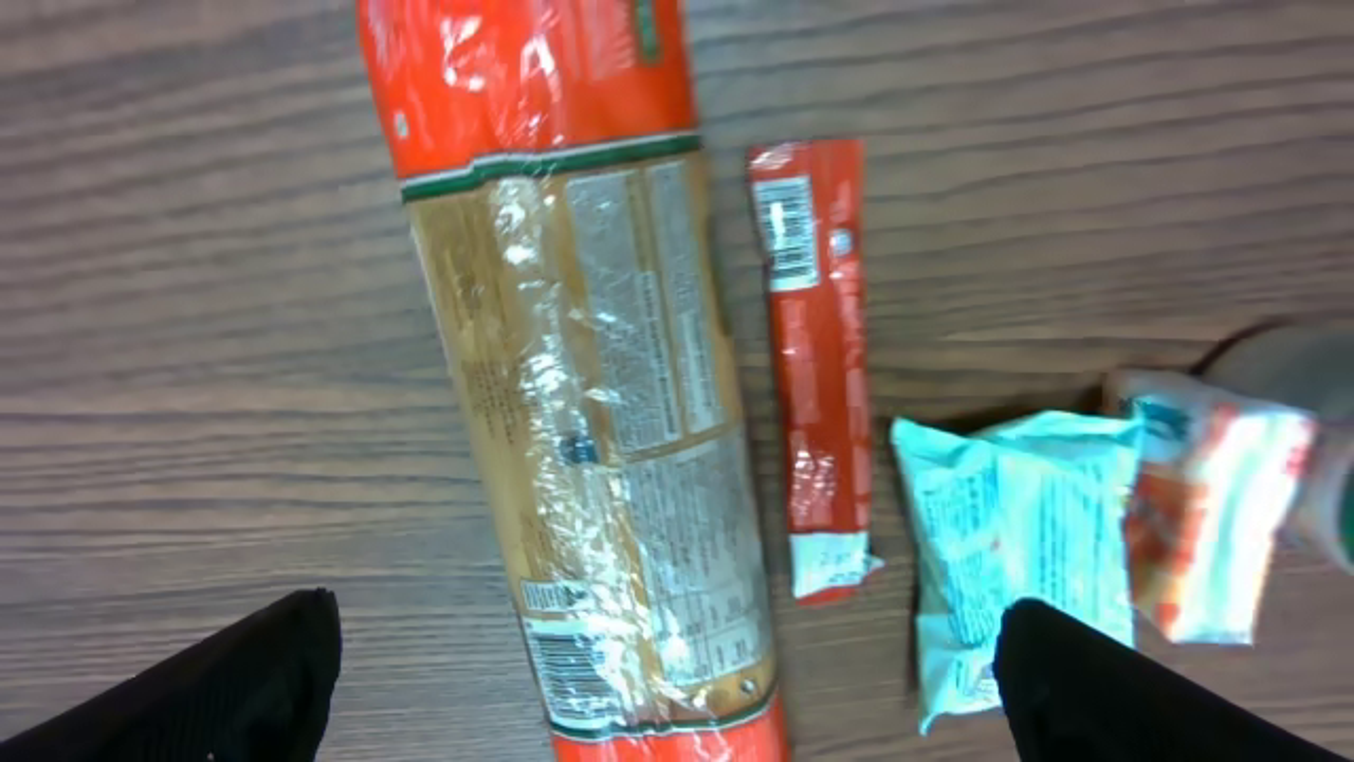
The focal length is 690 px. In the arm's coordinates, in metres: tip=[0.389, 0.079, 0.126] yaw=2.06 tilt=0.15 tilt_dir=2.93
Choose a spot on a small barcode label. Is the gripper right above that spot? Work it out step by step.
Small barcode label: pixel (783, 197)
Going straight down, the gripper lands at: (636, 397)
Gap right in the image: about 0.045 m
Gap up in the image: about 0.051 m
Image right, in the arm's axes = (cos(yaw), sin(yaw)) = (cos(2.06), sin(2.06)) = (-0.470, 0.883)
Image up, in the arm's axes = (-sin(yaw), cos(yaw)) = (-0.883, -0.470)
Move = gap right * image right + gap up * image up = 0.045 * (-0.470, 0.883) + 0.051 * (-0.883, -0.470) = (-0.066, 0.016) m
Goal = tip + move = (0.389, 0.079) + (-0.066, 0.016) = (0.323, 0.095) m
Distance to move = sqrt((-0.066)^2 + 0.016^2) = 0.068 m
Lined up (within 0.02 m)? 0.068 >= 0.02, so no
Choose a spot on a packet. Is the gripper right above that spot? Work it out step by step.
Packet: pixel (1018, 490)
Going straight down, the gripper lands at: (636, 397)
Gap right in the image: about 0.118 m
Gap up in the image: about -0.036 m
Image right, in the arm's axes = (cos(yaw), sin(yaw)) = (cos(2.06), sin(2.06)) = (-0.470, 0.883)
Image up, in the arm's axes = (-sin(yaw), cos(yaw)) = (-0.883, -0.470)
Move = gap right * image right + gap up * image up = 0.118 * (-0.470, 0.883) + (-0.036) * (-0.883, -0.470) = (-0.024, 0.121) m
Goal = tip + move = (0.389, 0.079) + (-0.024, 0.121) = (0.365, 0.200) m
Distance to move = sqrt((-0.024)^2 + 0.121^2) = 0.123 m
Lined up (within 0.02 m)? 0.123 >= 0.02, so no
